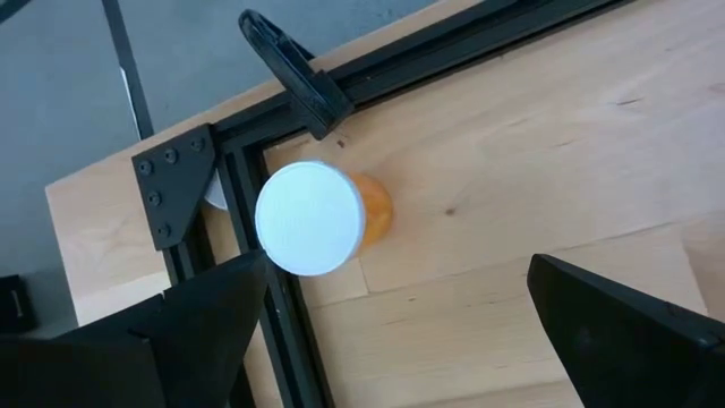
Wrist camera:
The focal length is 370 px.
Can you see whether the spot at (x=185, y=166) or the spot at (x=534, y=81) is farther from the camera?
spot at (x=185, y=166)

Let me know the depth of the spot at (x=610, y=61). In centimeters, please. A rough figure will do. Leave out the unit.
17

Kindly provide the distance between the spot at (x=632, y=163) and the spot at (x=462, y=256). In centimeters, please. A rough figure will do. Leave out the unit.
9

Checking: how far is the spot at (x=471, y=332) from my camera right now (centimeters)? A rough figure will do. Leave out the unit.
19

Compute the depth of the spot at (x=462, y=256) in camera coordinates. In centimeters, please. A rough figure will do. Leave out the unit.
19

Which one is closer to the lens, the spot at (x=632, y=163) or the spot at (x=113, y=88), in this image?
spot at (x=632, y=163)

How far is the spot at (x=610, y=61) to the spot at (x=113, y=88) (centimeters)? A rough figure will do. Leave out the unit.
167

